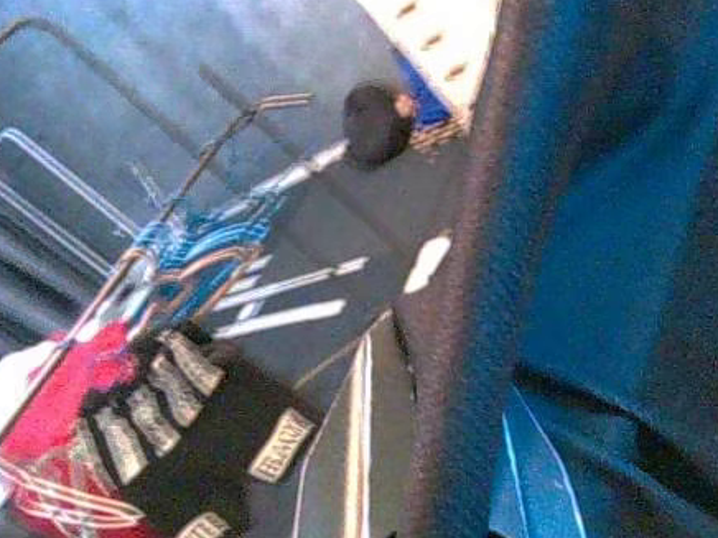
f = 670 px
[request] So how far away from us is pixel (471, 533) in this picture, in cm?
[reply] 6
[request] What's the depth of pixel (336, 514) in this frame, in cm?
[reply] 7
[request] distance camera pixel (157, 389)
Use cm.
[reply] 107
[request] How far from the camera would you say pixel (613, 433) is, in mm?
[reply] 111
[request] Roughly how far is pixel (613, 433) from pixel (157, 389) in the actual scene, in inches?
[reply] 41
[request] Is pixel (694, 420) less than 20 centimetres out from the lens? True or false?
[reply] true
